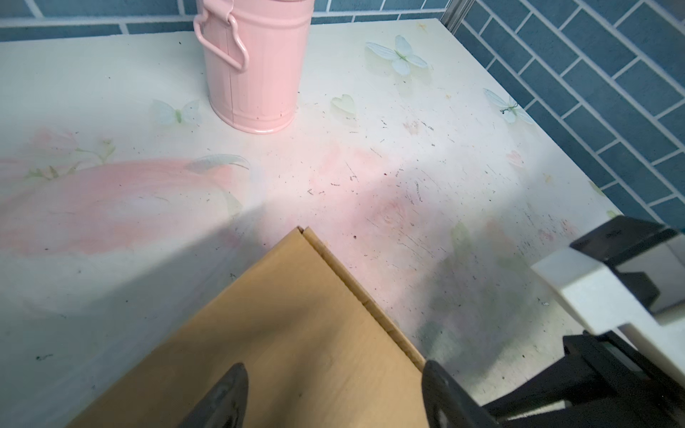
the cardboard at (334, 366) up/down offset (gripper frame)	down: 2.3 centimetres
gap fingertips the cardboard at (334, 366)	3.0 centimetres
